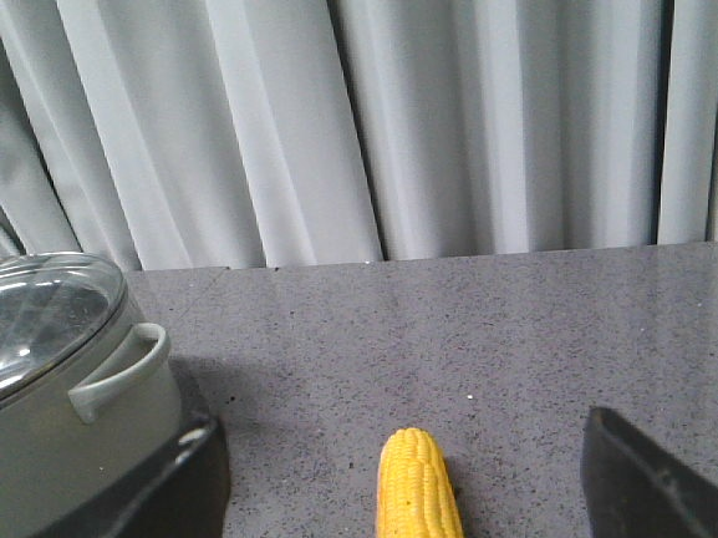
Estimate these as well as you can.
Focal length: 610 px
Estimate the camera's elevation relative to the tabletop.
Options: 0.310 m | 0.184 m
0.310 m
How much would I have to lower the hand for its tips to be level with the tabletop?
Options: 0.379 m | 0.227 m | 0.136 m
0.227 m
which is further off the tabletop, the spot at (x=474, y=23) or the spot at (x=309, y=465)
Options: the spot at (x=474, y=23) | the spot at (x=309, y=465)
the spot at (x=474, y=23)
